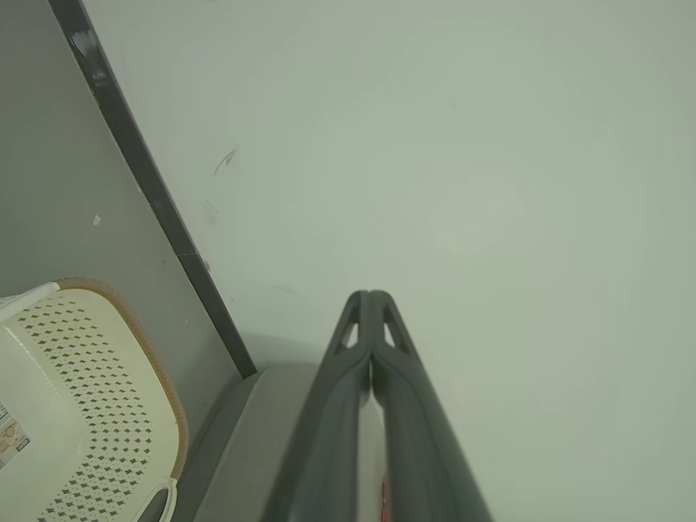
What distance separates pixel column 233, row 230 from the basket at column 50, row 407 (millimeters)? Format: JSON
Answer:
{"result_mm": 344}
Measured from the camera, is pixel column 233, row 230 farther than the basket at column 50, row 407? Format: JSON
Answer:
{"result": true}
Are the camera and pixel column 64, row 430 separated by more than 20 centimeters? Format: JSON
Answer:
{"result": true}
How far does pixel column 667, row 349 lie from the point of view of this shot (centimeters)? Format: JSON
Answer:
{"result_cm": 59.0}
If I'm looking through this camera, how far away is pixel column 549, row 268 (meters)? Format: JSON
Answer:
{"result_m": 0.557}
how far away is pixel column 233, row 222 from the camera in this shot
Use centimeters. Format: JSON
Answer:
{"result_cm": 63.5}
